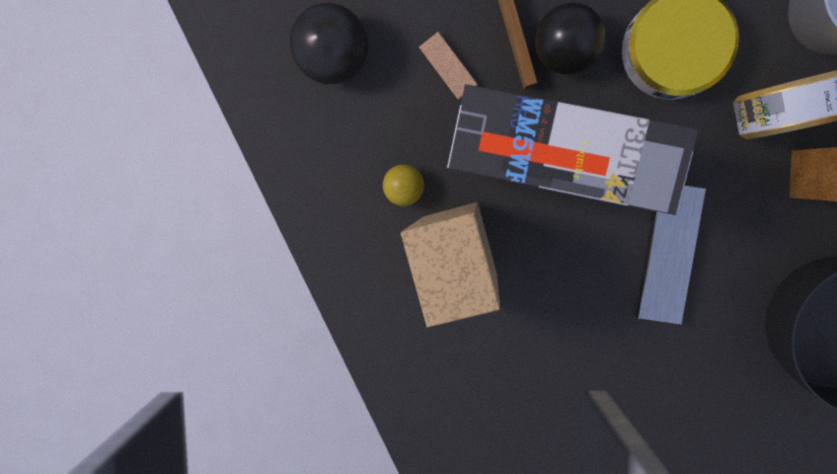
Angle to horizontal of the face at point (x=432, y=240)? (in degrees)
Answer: 0°.
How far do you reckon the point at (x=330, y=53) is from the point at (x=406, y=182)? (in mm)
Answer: 122 mm.
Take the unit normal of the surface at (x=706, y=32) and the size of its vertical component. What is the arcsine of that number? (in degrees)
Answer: 90°.
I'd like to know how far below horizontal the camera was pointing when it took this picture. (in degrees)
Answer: 81°.
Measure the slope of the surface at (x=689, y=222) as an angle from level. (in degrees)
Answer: 0°.
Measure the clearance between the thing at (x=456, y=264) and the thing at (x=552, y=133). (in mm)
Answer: 25 mm.
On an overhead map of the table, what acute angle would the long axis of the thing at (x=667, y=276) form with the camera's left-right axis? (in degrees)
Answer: 83°.
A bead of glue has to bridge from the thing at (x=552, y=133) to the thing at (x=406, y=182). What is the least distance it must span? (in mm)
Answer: 30 mm.
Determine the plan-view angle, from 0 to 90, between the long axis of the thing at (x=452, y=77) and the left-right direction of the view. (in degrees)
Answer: 53°.
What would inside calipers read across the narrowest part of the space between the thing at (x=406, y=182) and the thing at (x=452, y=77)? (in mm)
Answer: 72 mm.
